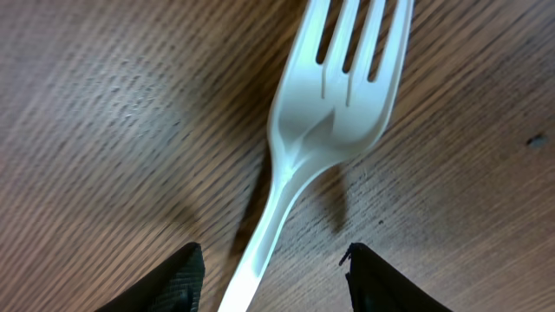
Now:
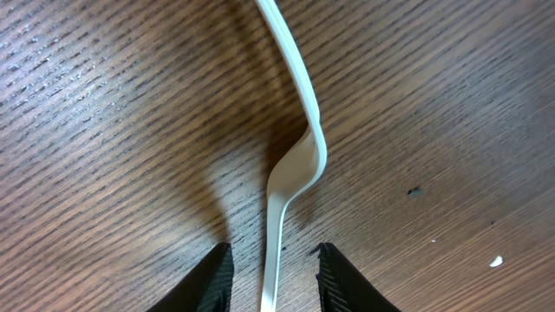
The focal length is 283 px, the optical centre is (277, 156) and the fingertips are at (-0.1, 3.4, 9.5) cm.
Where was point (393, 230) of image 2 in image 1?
[511, 189]
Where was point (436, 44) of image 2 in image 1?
out of view
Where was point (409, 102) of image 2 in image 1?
[516, 32]
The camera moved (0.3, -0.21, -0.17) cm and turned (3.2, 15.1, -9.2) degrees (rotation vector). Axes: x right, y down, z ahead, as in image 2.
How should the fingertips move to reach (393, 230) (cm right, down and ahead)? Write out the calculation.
In image 1: (511, 189)
Lens distortion: small
With the camera's turn undone = (511, 189) rotated by (-3.2, -15.1, 9.2) degrees = (400, 225)
Parallax in x = 400 − 393 = 7 px, too small to triangulate
Depth ≈ 12.1 cm
Right of the camera = (x − centre x) × depth / focal length = (393 − 277) × 12.1 / 283 = 5.0 cm
Down from the camera = (y − centre y) × depth / focal length = (230 − 156) × 12.1 / 283 = 3.2 cm
From the fingertips = (right, down, depth) − fingertips = (5.0, 3.2, 12.1) − (-0.1, 3.4, 9.5) = (5.1, -0.2, 2.6) cm
Would the fingertips close on that exact spot? no
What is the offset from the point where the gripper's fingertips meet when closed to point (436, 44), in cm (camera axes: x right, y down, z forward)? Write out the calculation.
In image 1: out of view, so can't triangulate
Depth ≈ 8.8 cm
Right of the camera = (x − centre x) × depth / focal length = (436 − 277) × 8.8 / 283 = 4.9 cm
Down from the camera = (y − centre y) × depth / focal length = (44 − 156) × 8.8 / 283 = -3.5 cm
From the fingertips = (right, down, depth) − fingertips = (4.9, -3.5, 8.8) − (-0.1, 3.4, 9.5) = (5.0, -6.9, -0.7) cm
Would the fingertips close on that exact spot? no
